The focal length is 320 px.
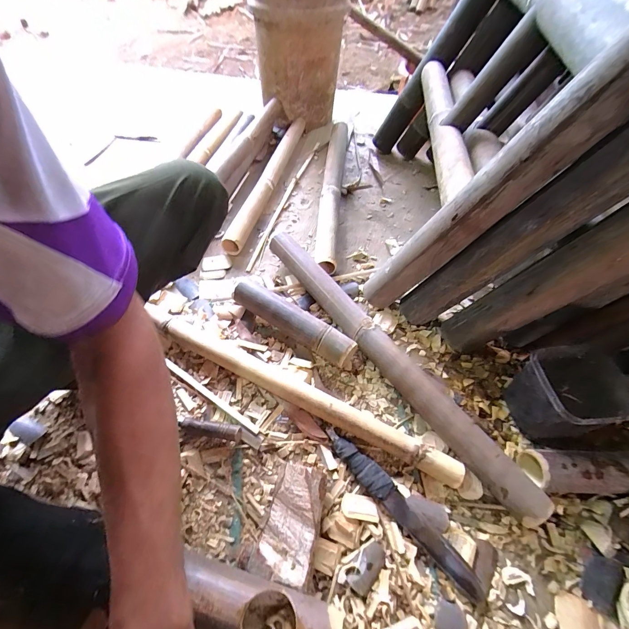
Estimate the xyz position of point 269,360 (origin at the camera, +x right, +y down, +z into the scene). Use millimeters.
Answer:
(-86, 86, 592)

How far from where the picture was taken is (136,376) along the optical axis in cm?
25.8

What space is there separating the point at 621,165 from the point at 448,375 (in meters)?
0.37

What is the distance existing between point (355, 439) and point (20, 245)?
1.591ft

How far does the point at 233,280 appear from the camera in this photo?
728mm

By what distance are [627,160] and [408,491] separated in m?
0.49

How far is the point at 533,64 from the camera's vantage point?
57.5 centimetres

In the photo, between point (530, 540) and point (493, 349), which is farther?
point (493, 349)

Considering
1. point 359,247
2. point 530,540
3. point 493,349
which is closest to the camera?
point 530,540

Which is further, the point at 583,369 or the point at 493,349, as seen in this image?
the point at 493,349

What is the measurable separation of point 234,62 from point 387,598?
2.48m

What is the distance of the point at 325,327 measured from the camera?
22.94 inches

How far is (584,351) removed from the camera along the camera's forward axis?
0.52 m

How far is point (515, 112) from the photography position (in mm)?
610

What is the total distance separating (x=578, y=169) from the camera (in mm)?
414

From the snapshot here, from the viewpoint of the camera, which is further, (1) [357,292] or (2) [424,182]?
(2) [424,182]

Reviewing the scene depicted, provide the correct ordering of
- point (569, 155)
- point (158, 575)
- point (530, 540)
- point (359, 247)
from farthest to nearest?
point (359, 247) > point (530, 540) > point (569, 155) > point (158, 575)

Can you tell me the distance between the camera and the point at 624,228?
40.4 centimetres

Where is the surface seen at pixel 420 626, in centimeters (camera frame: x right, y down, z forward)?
(12.9, 38.5, 39.0)

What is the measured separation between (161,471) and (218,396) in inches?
11.84

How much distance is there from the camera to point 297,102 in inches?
42.66

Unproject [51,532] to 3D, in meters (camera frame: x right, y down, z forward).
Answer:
(-0.285, 0.236, 0.323)

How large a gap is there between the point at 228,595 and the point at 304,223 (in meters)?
0.74
